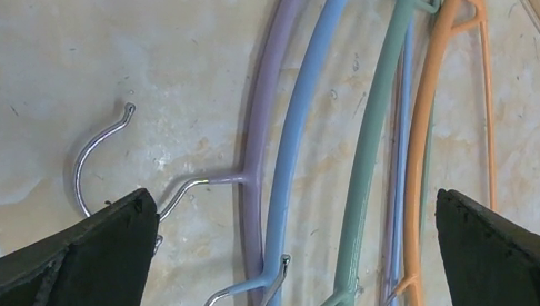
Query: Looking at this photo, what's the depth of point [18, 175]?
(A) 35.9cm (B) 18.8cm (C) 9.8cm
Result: B
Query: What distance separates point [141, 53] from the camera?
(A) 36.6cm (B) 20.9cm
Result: B
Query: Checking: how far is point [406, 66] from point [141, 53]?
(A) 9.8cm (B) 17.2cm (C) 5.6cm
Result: B
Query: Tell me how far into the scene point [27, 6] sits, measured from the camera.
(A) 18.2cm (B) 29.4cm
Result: A
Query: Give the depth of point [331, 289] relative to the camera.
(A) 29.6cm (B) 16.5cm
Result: A
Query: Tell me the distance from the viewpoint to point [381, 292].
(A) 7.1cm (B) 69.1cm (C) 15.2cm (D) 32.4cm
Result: D
